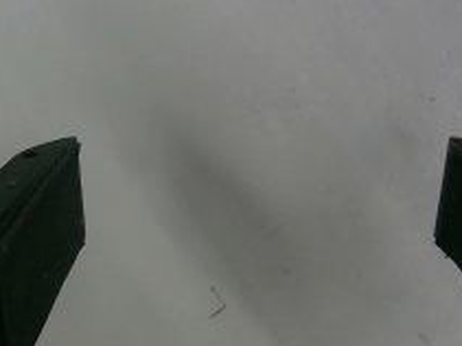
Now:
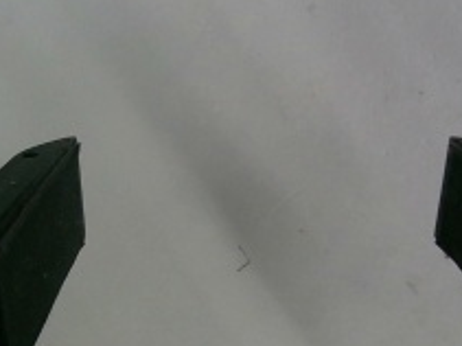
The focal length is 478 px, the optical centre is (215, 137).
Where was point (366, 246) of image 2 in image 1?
[367, 289]
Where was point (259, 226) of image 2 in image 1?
[236, 264]
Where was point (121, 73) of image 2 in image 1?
[67, 82]
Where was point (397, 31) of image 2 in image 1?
[401, 22]
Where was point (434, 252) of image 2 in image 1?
[452, 297]
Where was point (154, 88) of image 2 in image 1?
[106, 99]
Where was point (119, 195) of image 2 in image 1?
hidden
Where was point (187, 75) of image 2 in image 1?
[144, 83]
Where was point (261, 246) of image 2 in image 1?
[239, 288]
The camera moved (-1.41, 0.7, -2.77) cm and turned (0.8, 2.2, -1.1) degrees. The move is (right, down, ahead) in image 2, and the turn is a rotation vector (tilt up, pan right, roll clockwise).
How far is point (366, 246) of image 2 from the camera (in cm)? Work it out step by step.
Same point in image 1: (367, 289)
Lens distortion: small
Corrected for the turn = (367, 289) rotated by (-0.8, -2.2, 1.1) degrees = (345, 297)
Shift in y = 297 − 246 = 51 px
Pixels from centre = 297 − 137 = 160 px
Depth = (focal length × move down − pixels from centre × move ahead) ÷ shift = (478 × 0.7 − 160 × (-2.77)) ÷ 51 = (334.6 − (-443.2)) ÷ 51 = 777.8 ÷ 51 = 15.3 cm
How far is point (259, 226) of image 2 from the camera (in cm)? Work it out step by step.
Same point in image 1: (236, 264)
Lens distortion: small
Corrected for the turn = (236, 264) rotated by (-0.8, -2.2, 1.1) degrees = (215, 271)
Shift in y = 271 − 226 = 45 px
Pixels from centre = 271 − 137 = 134 px
Depth = (focal length × move down − pixels from centre × move ahead) ÷ shift = (478 × 0.7 − 134 × (-2.77)) ÷ 45 = (334.6 − (-371.18)) ÷ 45 = 705.78 ÷ 45 = 15.7 cm
